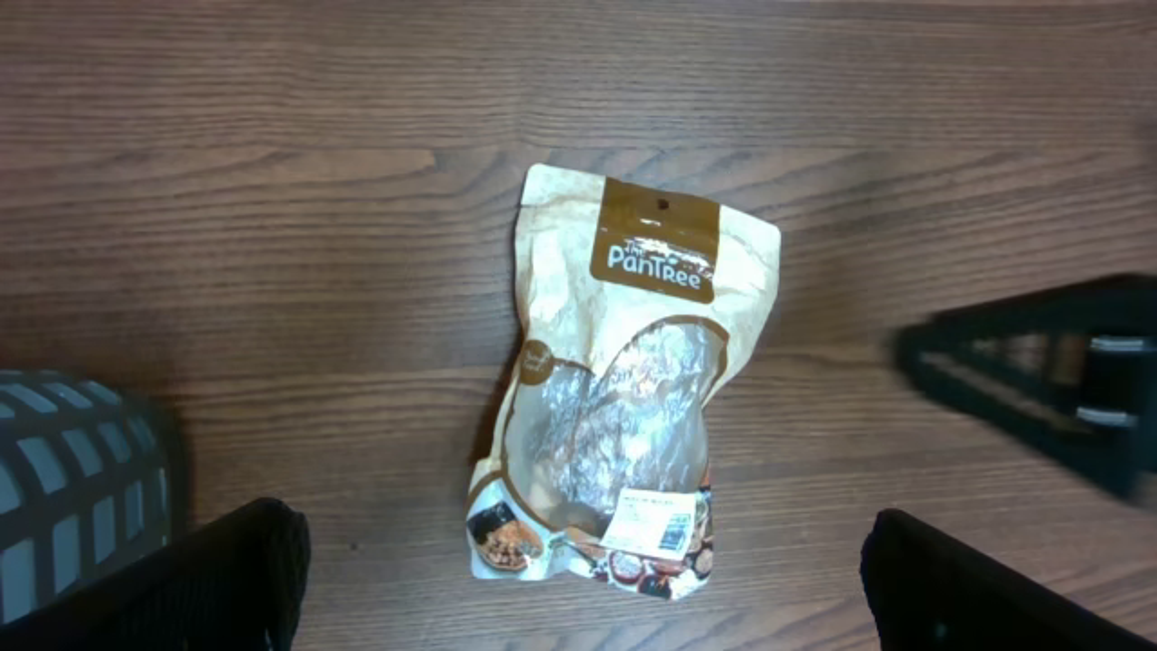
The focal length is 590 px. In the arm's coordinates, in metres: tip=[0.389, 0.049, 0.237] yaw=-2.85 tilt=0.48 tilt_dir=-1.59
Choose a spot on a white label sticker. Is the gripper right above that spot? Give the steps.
White label sticker: at (653, 523)
Going straight down, the gripper lands at: (516, 389)
Gap right in the picture ~ 0.074 m
Gap up in the picture ~ -0.071 m
Picture right, in the arm's axes = (cos(yaw), sin(yaw)) = (cos(-2.85), sin(-2.85)) = (-0.958, -0.287)
Picture up, in the arm's axes = (-sin(yaw), cos(yaw)) = (0.287, -0.958)
Move = gap right * picture right + gap up * picture up = 0.074 * (-0.958, -0.287) + (-0.071) * (0.287, -0.958) = (-0.091, 0.047) m
New position = tip + move = (0.389, 0.049) + (-0.091, 0.047) = (0.298, 0.096) m
Length of the move = sqrt((-0.091)**2 + 0.047**2) = 0.102 m
Lined up (within 0.02 m)? 0.102 >= 0.02, so no
